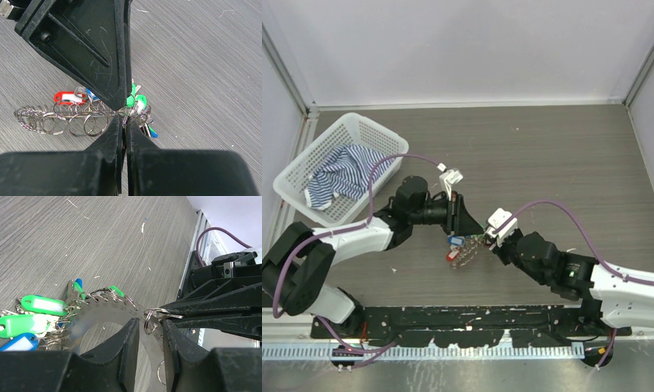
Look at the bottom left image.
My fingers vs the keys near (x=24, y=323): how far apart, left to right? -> left: 0.131 metres
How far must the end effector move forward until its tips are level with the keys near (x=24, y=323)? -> 0.019 metres
